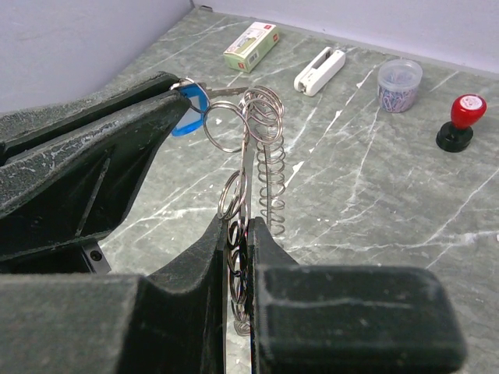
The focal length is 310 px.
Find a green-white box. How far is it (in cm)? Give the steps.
Pixel: (257, 40)
Endpoints: (231, 68), (271, 24)
Apparent size = √((271 − 231)² + (68 − 24)²) = 59 px
Real size ≈ 11.9 cm
Distance = focal length × real size / apparent size = 310 × 11.9 / 59 = 62.5 cm
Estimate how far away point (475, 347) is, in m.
0.029
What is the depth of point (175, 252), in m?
0.435
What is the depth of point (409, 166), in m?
0.425
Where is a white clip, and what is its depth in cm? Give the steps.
Pixel: (328, 62)
Endpoints: (299, 91), (340, 51)
Apparent size = √((340 − 299)² + (91 − 51)²) = 57 px
Real size ≈ 10.3 cm
Distance = focal length × real size / apparent size = 310 × 10.3 / 57 = 56.0 cm
